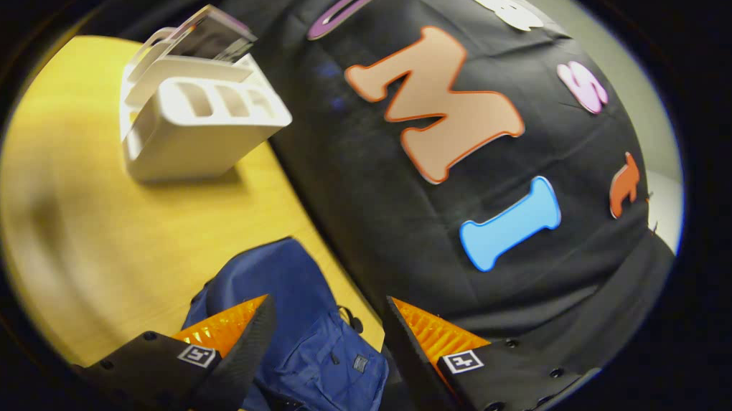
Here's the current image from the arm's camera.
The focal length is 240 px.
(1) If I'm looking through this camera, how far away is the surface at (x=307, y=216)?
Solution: By my estimate, the surface at (x=307, y=216) is 0.631 m from the camera.
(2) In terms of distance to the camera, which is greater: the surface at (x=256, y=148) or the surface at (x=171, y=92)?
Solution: Out of the surface at (x=256, y=148) and the surface at (x=171, y=92), the one further from the camera is the surface at (x=256, y=148).
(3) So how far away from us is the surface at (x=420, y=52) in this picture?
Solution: The z-distance from the camera to the surface at (x=420, y=52) is 0.412 m.
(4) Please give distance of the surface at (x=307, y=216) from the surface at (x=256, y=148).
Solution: Measured in 3D, the distance from the surface at (x=307, y=216) to the surface at (x=256, y=148) is 0.264 m.
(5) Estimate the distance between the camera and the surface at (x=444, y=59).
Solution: The distance from the camera to the surface at (x=444, y=59) is 0.405 m.
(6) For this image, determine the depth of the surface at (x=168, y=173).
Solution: The z-distance from the camera to the surface at (x=168, y=173) is 0.248 m.
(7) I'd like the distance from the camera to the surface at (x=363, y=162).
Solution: Relative to the camera, the surface at (x=363, y=162) sits at a depth of 0.538 m.
